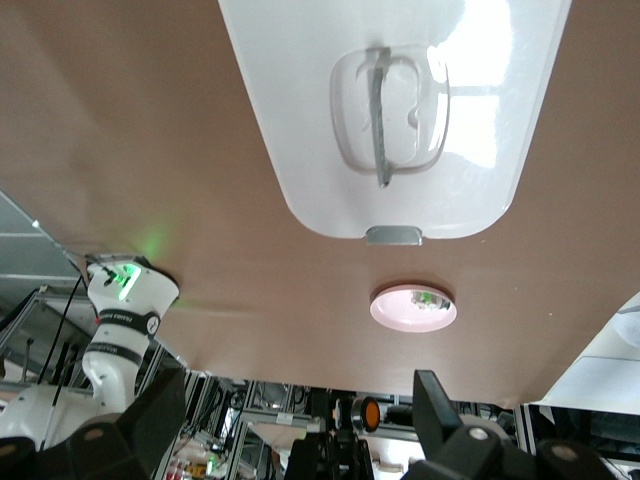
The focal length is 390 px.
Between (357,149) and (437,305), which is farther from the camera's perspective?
(437,305)

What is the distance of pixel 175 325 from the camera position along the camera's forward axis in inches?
44.76

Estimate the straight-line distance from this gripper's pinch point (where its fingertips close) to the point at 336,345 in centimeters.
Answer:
94.7

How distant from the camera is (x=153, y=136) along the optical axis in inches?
22.74

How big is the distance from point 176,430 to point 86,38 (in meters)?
0.52

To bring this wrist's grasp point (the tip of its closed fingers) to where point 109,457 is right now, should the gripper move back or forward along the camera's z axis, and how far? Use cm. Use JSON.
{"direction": "back", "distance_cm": 7.2}

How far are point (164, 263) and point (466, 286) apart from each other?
2.122 ft

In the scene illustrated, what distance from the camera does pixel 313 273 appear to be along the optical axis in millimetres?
810

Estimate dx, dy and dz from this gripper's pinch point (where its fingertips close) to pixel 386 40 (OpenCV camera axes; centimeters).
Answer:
(5.6, -21.1, 11.7)

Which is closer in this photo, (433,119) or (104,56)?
(433,119)

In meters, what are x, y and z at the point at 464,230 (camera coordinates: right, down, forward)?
(0.154, -0.015, 0.421)

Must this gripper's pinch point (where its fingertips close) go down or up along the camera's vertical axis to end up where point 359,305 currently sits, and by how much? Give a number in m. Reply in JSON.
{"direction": "down", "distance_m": 0.077}

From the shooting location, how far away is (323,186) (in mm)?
403

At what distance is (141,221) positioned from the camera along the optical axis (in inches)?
29.61

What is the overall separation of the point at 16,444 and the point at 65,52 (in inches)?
21.76

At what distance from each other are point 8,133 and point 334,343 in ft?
2.75

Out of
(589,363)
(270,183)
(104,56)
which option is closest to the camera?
(104,56)

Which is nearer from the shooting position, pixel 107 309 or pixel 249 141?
pixel 249 141

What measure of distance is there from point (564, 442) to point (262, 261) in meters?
0.73

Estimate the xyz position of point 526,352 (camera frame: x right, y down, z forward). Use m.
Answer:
(0.503, 0.268, 0.952)

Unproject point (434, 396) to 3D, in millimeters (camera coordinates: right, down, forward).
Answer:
(37, 50, 127)

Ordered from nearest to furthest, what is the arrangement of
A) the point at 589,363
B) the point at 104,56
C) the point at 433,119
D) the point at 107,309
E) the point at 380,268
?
the point at 433,119 < the point at 104,56 < the point at 380,268 < the point at 107,309 < the point at 589,363

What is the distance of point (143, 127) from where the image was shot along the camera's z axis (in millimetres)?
567

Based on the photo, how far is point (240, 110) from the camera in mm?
521

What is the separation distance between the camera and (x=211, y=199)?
672 millimetres

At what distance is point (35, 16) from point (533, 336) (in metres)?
1.05

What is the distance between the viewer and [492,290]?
2.501 feet
